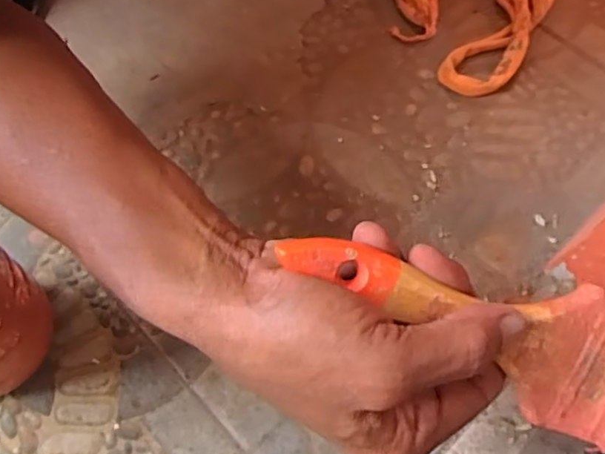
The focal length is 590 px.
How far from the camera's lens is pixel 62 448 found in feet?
1.128

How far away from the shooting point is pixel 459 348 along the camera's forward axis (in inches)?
8.71

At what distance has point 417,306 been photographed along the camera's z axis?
0.792 ft

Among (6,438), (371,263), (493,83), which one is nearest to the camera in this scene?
(371,263)

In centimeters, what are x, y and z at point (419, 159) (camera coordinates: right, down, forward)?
(8.4, -5.0, 44.9)

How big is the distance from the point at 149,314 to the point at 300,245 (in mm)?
70

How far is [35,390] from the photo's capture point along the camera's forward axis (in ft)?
1.162

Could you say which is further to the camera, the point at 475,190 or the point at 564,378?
the point at 475,190

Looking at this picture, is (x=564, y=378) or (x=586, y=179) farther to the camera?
(x=586, y=179)

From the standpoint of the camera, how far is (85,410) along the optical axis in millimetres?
355

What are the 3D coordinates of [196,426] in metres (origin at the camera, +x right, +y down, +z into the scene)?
(-0.066, 0.123, 0.357)

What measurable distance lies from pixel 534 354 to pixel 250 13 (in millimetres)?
362

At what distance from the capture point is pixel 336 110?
1.513 feet

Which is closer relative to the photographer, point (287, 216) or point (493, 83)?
point (287, 216)

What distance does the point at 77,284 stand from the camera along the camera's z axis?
1.273 feet

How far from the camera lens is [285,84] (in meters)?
0.468

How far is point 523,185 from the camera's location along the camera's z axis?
1.469ft

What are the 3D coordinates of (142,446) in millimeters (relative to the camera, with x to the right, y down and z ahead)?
(-98, 134, 350)

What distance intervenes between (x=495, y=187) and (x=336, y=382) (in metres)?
0.280

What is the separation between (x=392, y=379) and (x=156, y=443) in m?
0.203

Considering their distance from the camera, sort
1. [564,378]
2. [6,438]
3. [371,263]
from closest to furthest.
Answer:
[371,263], [564,378], [6,438]

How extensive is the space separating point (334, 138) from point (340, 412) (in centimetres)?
27.1

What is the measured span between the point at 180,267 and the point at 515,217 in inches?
11.00
